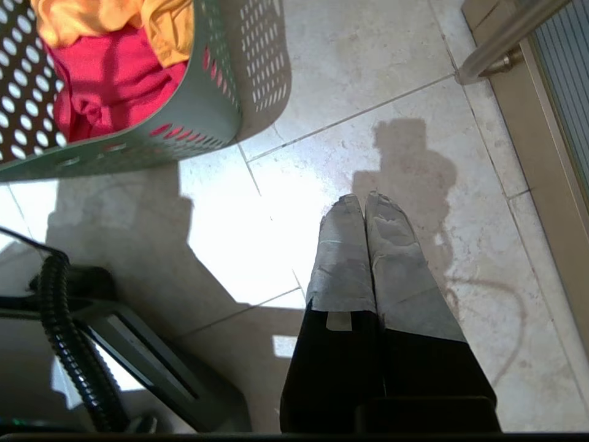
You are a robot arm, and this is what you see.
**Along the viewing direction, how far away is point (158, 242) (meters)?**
Its depth is about 0.604 m.

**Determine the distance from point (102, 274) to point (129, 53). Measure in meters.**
Looks like 0.297 m.

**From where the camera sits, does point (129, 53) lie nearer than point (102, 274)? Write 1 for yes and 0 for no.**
1

